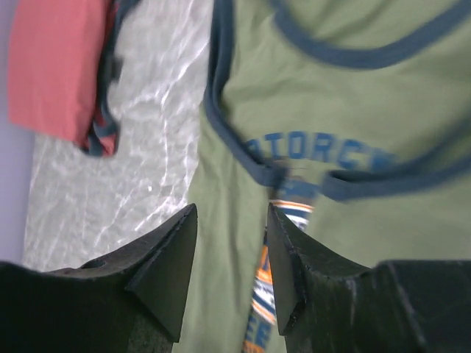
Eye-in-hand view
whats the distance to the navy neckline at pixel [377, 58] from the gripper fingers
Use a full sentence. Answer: Distance from the claw tips to the navy neckline at pixel [377, 58] is estimated at 0.187 m.
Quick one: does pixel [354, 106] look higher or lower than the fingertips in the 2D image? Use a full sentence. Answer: Pixel [354, 106] is higher in the 2D image.
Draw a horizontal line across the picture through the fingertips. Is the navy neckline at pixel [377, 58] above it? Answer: Yes.
